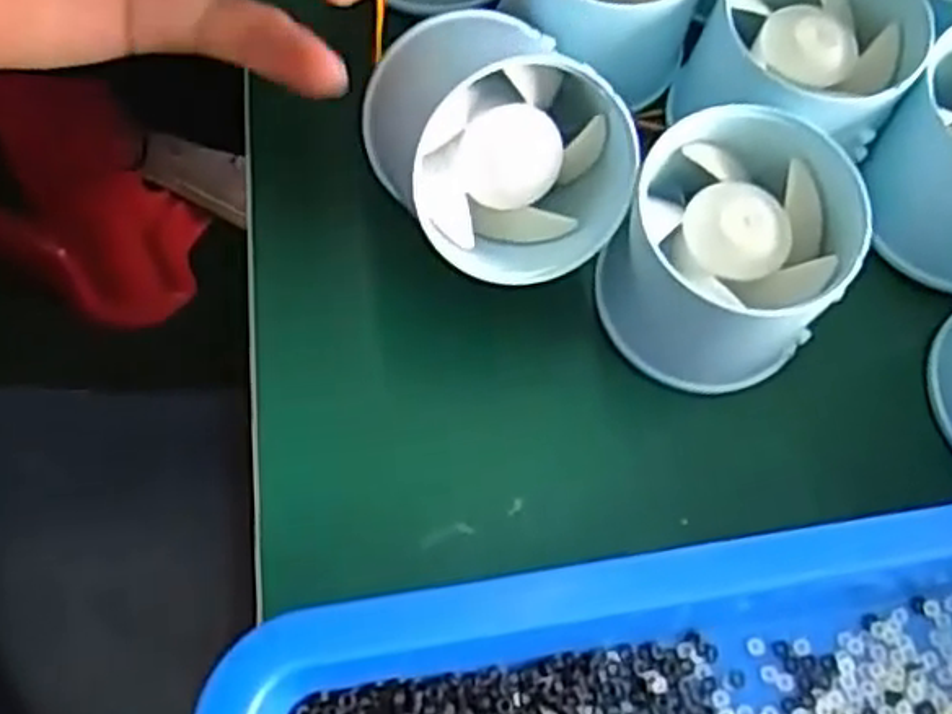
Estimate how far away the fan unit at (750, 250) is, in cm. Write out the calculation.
Edges: (731, 105), (731, 393)
Actual size ≈ 6.9 cm
Size in pixels = 393 - 105 = 288 px
Focal length ≈ 1050 px
Depth = focal length * actual size / size in pixels = 1050 * 6.9 / 288 = 25.2 cm
